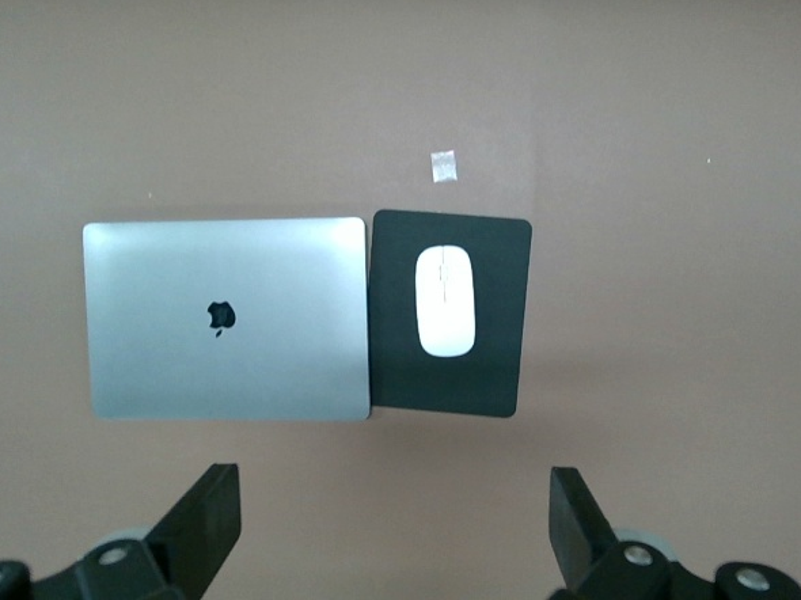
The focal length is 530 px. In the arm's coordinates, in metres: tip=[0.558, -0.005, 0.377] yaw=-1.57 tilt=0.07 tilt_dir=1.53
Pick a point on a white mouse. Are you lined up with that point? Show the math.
White mouse: pixel (444, 273)
Where the gripper would land: (446, 308)
Gap right in the picture ~ 0.000 m
Gap up in the picture ~ 0.037 m
Picture right, in the arm's axes = (cos(yaw), sin(yaw)) = (cos(-1.57), sin(-1.57)) = (0.001, -1.000)
Picture up, in the arm's axes = (-sin(yaw), cos(yaw)) = (1.000, 0.001)
Move = gap right * picture right + gap up * picture up = 0.000 * (0.001, -1.000) + 0.037 * (1.000, 0.001) = (0.037, 0.000) m
Goal = tip + move = (0.558, -0.005) + (0.037, 0.000) = (0.595, -0.005) m
Length of the move = sqrt(0.037**2 + 0.000**2) = 0.037 m
Lined up (within 0.02 m)? 0.037 >= 0.02, so no
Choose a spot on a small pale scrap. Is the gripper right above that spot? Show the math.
Small pale scrap: pixel (444, 169)
Where the gripper would land: (446, 308)
Gap right in the picture ~ 0.001 m
Gap up in the picture ~ 0.143 m
Picture right, in the arm's axes = (cos(yaw), sin(yaw)) = (cos(-1.57), sin(-1.57)) = (0.001, -1.000)
Picture up, in the arm's axes = (-sin(yaw), cos(yaw)) = (1.000, 0.001)
Move = gap right * picture right + gap up * picture up = 0.001 * (0.001, -1.000) + 0.143 * (1.000, 0.001) = (0.143, -0.001) m
Goal = tip + move = (0.558, -0.005) + (0.143, -0.001) = (0.701, -0.006) m
Length of the move = sqrt(0.143**2 + (-0.001)**2) = 0.143 m
Lined up (within 0.02 m)? 0.143 >= 0.02, so no
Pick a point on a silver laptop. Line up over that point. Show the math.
Silver laptop: pixel (224, 318)
Where the gripper would land: (446, 308)
Gap right in the picture ~ -0.230 m
Gap up in the picture ~ -0.005 m
Picture right, in the arm's axes = (cos(yaw), sin(yaw)) = (cos(-1.57), sin(-1.57)) = (0.001, -1.000)
Picture up, in the arm's axes = (-sin(yaw), cos(yaw)) = (1.000, 0.001)
Move = gap right * picture right + gap up * picture up = -0.230 * (0.001, -1.000) + (-0.005) * (1.000, 0.001) = (-0.005, 0.230) m
Goal = tip + move = (0.558, -0.005) + (-0.005, 0.230) = (0.553, 0.225) m
Length of the move = sqrt((-0.005)**2 + 0.230**2) = 0.230 m
Lined up already (within 0.02 m)? 0.230 >= 0.02, so no
